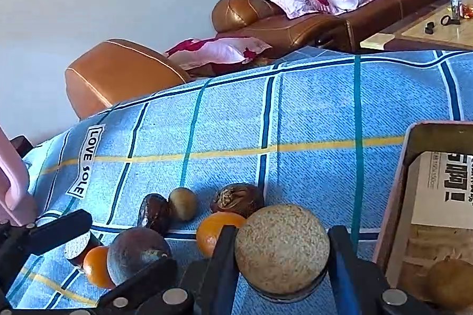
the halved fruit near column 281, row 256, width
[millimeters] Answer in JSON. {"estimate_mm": 31}
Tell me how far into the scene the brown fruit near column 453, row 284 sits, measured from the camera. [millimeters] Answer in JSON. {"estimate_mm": 128}
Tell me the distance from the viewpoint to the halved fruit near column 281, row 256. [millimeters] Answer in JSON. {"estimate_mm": 101}
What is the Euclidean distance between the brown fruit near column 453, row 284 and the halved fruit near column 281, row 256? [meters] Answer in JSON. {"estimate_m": 0.091}
